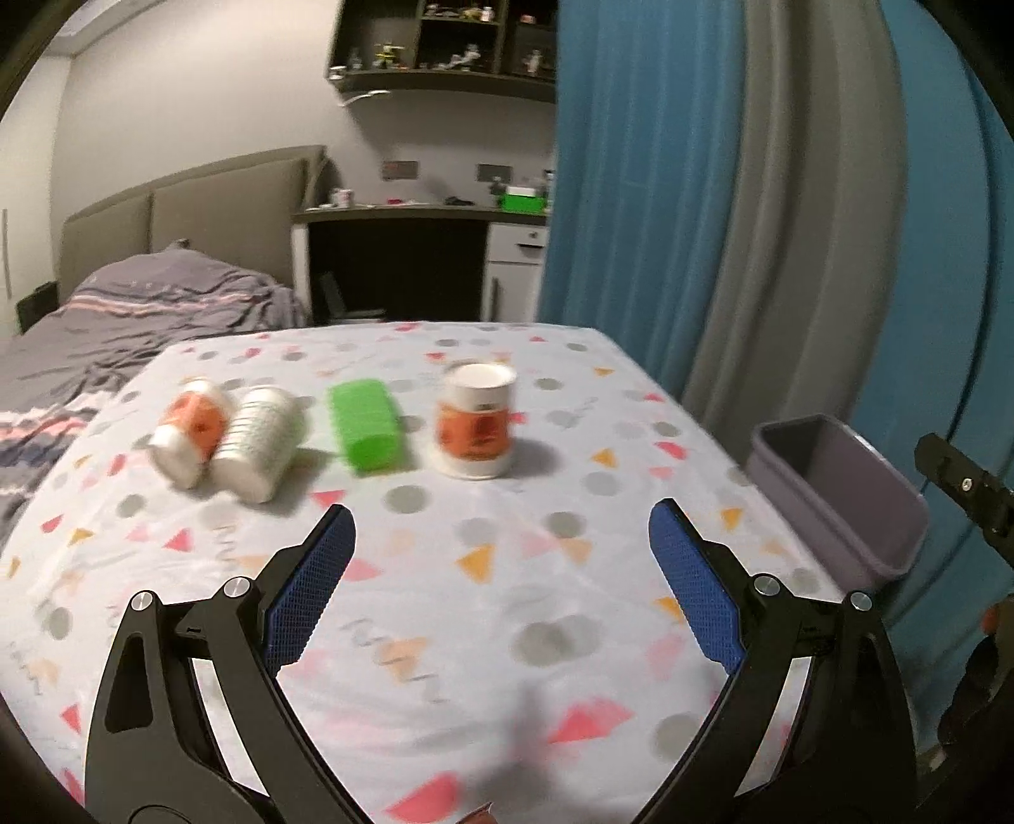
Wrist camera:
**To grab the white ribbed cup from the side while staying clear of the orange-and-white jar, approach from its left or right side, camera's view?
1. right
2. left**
2.

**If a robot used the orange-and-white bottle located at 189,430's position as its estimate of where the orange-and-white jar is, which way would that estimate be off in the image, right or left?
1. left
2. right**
1.

